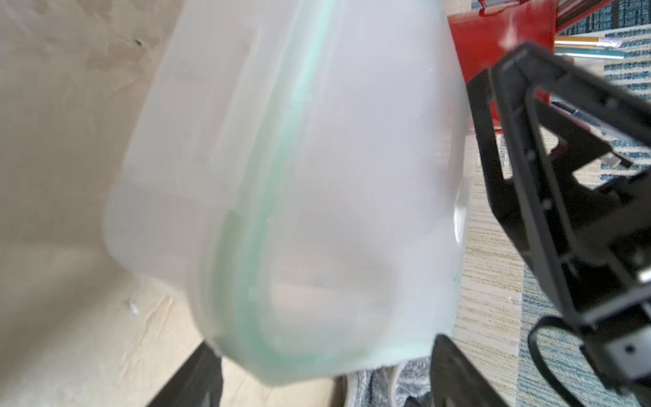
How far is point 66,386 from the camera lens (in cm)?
10.2

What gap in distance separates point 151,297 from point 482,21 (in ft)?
0.879

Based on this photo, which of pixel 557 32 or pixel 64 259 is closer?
pixel 64 259

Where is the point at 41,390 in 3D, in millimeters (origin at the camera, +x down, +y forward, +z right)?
(49, 97, -80)

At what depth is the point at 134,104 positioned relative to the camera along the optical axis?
105mm

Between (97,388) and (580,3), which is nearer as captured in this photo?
(97,388)

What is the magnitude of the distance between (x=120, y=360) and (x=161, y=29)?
0.106m

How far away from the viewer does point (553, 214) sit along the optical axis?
0.382 ft

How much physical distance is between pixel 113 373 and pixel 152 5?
11.6 centimetres

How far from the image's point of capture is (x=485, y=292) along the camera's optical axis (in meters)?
0.510

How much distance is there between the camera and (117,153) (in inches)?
4.04

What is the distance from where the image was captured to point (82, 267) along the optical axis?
10.0 centimetres

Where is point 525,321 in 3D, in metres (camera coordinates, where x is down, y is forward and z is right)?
(0.155, 0.477, 0.286)

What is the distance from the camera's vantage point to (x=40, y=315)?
9.4cm

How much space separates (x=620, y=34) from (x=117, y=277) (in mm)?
634

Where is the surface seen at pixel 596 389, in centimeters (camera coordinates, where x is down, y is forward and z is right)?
(21.7, 43.0, 34.4)

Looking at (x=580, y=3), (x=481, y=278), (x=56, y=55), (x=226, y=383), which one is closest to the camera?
(x=56, y=55)

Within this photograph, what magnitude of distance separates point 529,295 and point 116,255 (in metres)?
0.527

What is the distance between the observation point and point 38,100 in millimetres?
85

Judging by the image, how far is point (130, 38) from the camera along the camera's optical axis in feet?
0.330

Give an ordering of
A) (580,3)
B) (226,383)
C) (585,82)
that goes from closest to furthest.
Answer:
(585,82), (226,383), (580,3)

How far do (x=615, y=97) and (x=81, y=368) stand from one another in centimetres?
19.2
